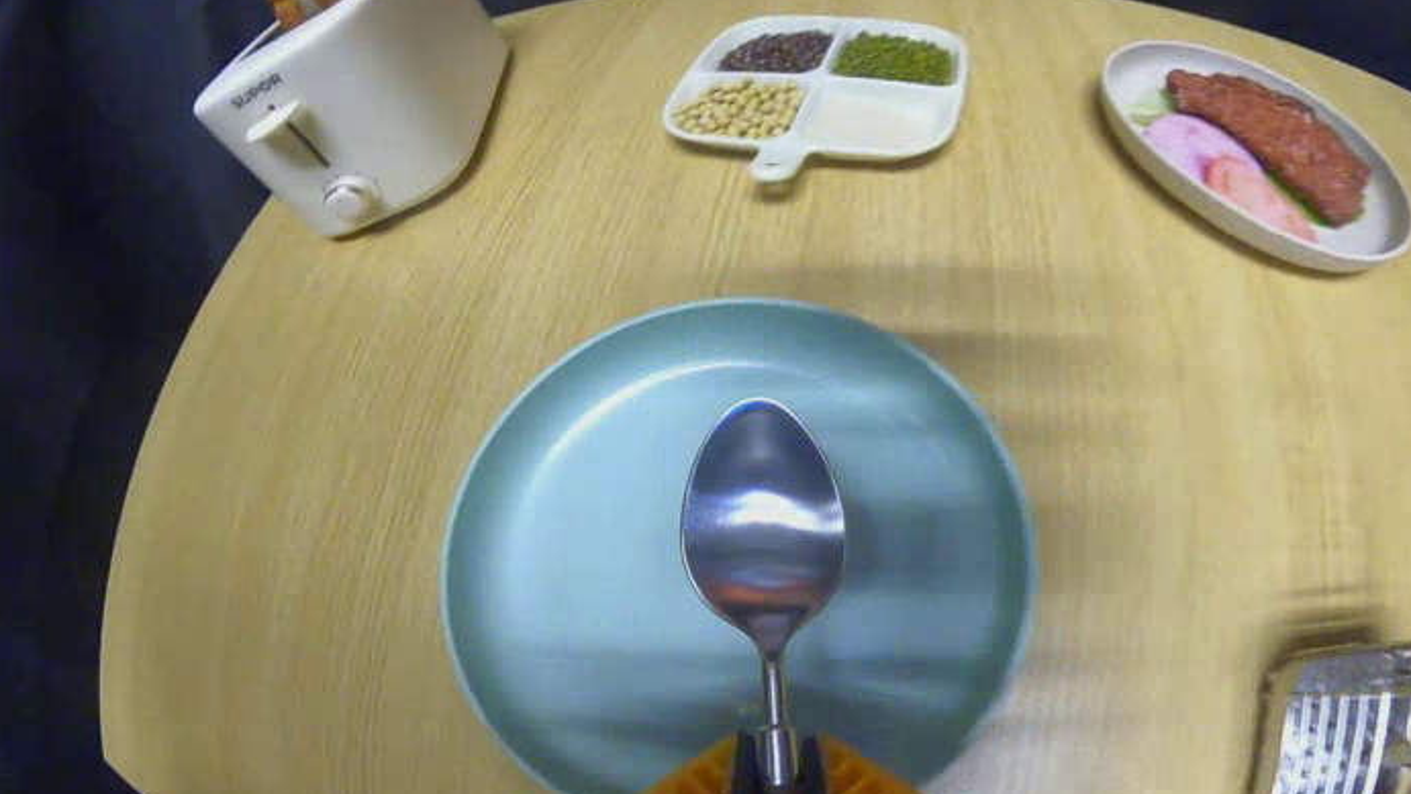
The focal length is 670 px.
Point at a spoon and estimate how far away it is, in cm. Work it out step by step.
Position in the image: (758, 501)
Endpoints: (701, 592), (834, 592)
Size in the image = 834 - 701 = 133 px
Real size ≈ 3.2 cm
Depth = focal length * real size / size in the image = 670 * 3.2 / 133 = 16.1 cm
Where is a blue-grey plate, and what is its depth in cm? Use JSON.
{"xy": [605, 674], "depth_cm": 23.2}
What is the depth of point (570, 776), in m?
0.206
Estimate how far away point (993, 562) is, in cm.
21.8
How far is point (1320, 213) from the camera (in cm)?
25.4
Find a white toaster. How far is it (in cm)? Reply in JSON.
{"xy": [350, 103], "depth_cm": 24.5}
